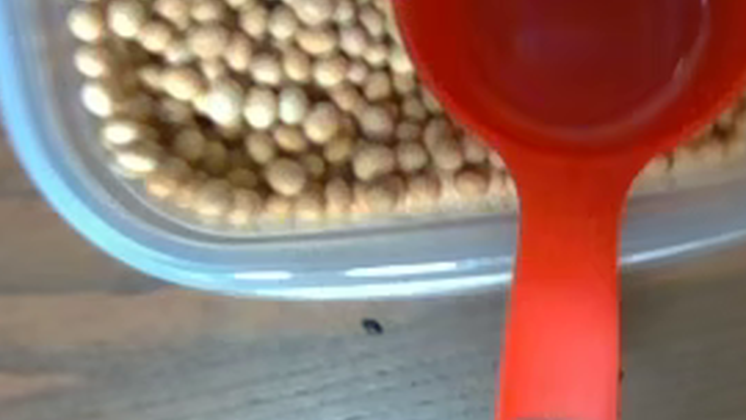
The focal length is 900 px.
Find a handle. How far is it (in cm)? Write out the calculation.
Position in the image: (559, 363)
Endpoints: (497, 399), (618, 408)
Size in the image = sqrt((618 - 497)^2 + (408 - 399)^2) = 121 px
Actual size ≈ 2.0 cm
Distance = focal length * actual size / size in the image = 900 * 2.0 / 121 = 14.9 cm
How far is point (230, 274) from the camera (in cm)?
15.6
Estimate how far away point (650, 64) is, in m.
0.156
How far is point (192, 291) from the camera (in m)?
0.228
